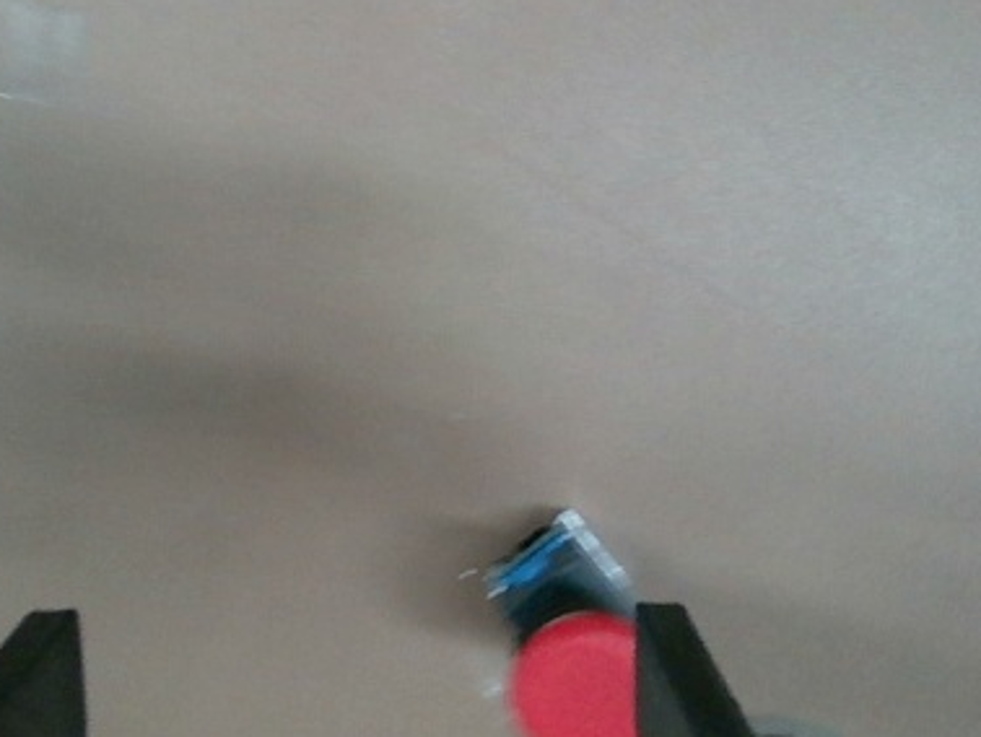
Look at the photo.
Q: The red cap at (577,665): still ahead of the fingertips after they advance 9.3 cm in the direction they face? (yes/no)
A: No
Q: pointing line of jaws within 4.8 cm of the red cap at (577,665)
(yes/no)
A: No
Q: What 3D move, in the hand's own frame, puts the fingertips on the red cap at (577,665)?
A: Right by 4.6 cm, then down by 4.3 cm, then forward by 7.3 cm
